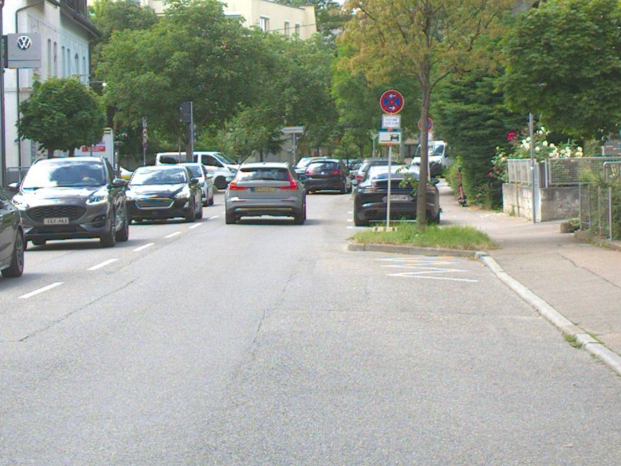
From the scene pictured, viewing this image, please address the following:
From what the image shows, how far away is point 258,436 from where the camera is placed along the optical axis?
11.7m

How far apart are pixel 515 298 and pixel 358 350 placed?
22.5 ft

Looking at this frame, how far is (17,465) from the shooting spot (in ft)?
34.6

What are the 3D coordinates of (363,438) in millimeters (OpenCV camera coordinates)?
(292, 1113, 11765)

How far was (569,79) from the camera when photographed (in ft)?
118

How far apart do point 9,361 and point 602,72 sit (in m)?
20.8

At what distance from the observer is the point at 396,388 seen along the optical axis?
1438 centimetres

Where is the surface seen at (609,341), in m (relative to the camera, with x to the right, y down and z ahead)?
(2.48, 0.89, 17.92)

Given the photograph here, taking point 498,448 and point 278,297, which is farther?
point 278,297

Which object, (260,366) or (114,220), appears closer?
(260,366)

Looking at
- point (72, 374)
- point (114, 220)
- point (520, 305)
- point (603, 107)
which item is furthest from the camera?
point (114, 220)

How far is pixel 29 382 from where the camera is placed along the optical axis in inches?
570

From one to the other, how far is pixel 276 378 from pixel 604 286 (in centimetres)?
1040

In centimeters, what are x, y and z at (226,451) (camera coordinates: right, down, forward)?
(-44, 114, 1121)

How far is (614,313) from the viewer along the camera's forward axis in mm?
20848

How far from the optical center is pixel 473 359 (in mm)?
16496

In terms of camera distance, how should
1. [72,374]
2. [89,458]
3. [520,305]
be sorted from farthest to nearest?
[520,305] → [72,374] → [89,458]

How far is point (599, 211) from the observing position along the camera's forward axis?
123ft

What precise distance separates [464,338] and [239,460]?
7.76 m

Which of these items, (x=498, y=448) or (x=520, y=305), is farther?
(x=520, y=305)

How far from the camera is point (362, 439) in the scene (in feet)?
38.3

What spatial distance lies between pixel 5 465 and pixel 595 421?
12.6ft

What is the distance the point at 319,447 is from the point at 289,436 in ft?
1.58
